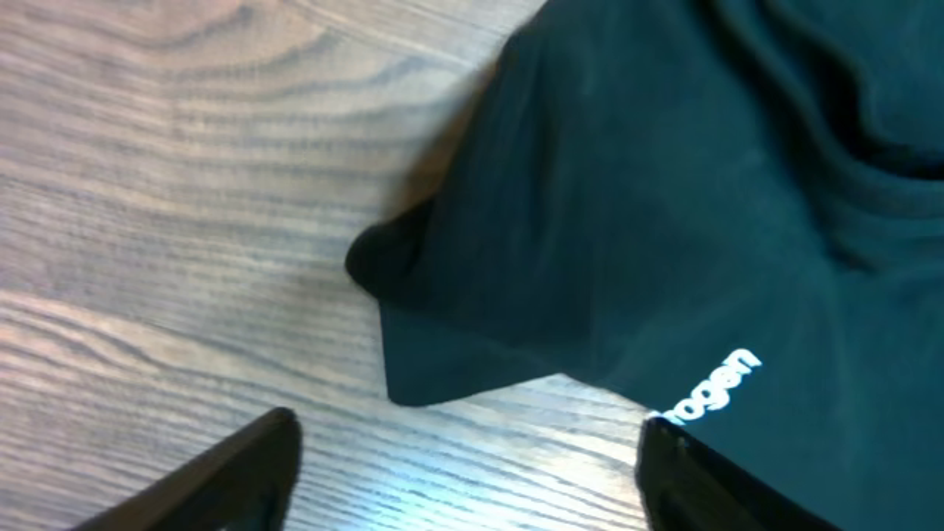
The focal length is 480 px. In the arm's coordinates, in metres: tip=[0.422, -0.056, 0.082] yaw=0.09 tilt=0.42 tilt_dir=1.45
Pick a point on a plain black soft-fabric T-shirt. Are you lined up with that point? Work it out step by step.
Plain black soft-fabric T-shirt: pixel (670, 174)
Going straight down, the gripper lands at: (450, 346)
Error right in the image ≈ 0.078 m
Error up in the image ≈ 0.063 m
Image right, in the arm's axes = (cos(yaw), sin(yaw)) = (cos(0.09), sin(0.09)) = (0.996, 0.090)
Image up, in the arm's axes = (-sin(yaw), cos(yaw)) = (-0.090, 0.996)
Move = error right × image right + error up × image up = 0.078 × (0.996, 0.090) + 0.063 × (-0.090, 0.996) = (0.072, 0.070) m
Target = tip + move = (0.422, -0.056) + (0.072, 0.070) = (0.494, 0.014) m
Distance to move = √(0.072² + 0.070²) = 0.100 m
Lined up (within 0.02 m)? 0.100 ≥ 0.02, so no
